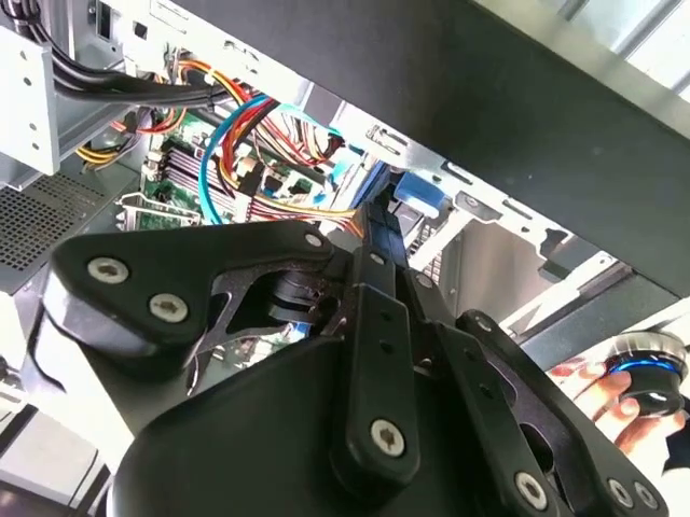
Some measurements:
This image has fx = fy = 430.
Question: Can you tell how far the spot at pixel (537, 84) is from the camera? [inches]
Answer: It's roughly 4.0 in from the lens.

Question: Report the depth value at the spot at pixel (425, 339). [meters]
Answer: It's about 0.104 m away.

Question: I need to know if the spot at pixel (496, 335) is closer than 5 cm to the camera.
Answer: No

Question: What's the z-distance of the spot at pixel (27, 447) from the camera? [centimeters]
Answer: Around 132.2 cm.

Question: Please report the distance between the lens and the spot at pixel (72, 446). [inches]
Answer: Estimated at 53.2 in.

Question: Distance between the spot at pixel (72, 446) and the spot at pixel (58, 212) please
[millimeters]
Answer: Best guess: 1371 mm.

